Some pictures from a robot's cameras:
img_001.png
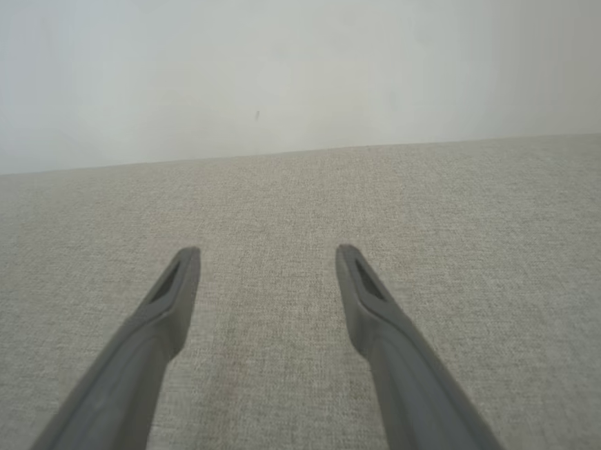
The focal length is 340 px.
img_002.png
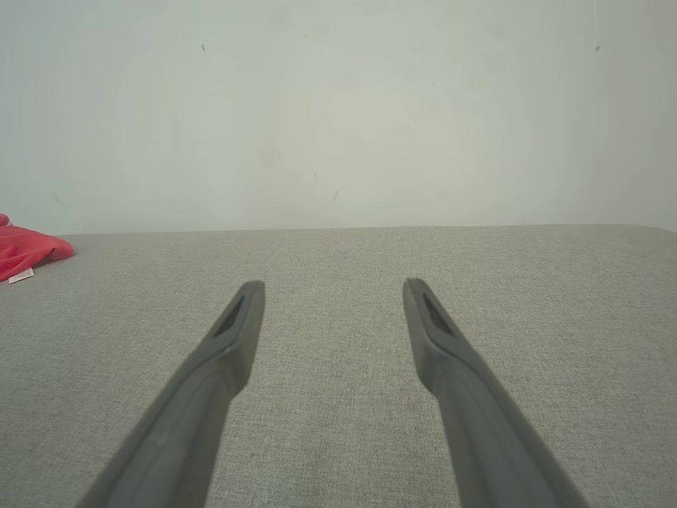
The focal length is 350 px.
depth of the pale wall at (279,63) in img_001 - 441mm
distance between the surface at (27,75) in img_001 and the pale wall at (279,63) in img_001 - 371mm
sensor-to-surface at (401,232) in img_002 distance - 438mm
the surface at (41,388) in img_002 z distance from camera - 242mm
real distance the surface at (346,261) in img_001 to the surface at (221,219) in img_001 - 140mm
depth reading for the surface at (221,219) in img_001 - 222mm
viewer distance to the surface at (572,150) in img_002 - 525mm
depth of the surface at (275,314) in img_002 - 290mm
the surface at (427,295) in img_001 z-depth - 155mm
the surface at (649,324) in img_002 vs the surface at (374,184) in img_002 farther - the surface at (374,184) in img_002
